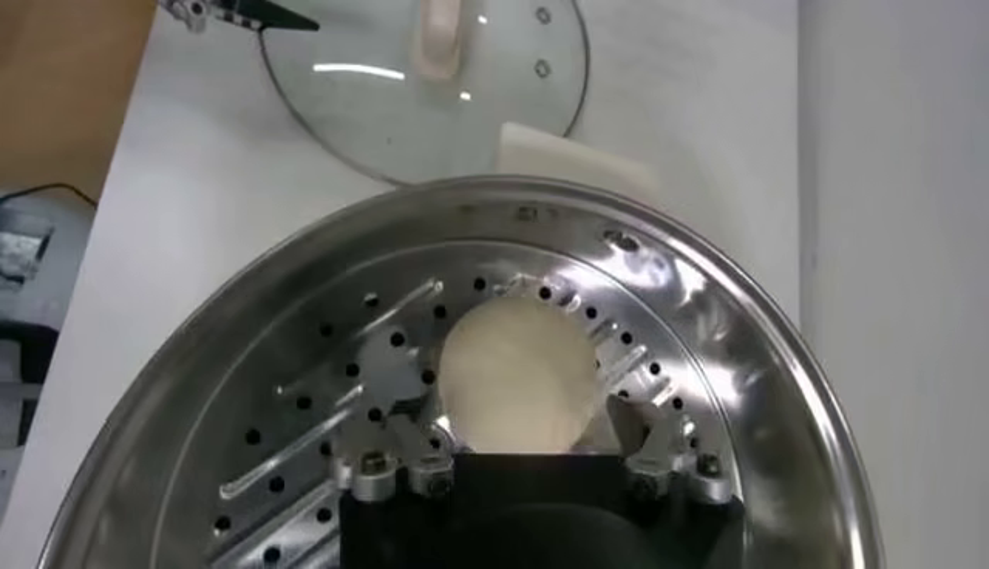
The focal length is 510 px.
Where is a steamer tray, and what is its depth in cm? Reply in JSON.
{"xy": [311, 418], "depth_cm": 22.4}
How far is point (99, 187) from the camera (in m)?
0.98
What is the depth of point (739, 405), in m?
0.25
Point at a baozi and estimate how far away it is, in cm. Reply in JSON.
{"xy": [518, 371], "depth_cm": 21.8}
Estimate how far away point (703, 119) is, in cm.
49.5
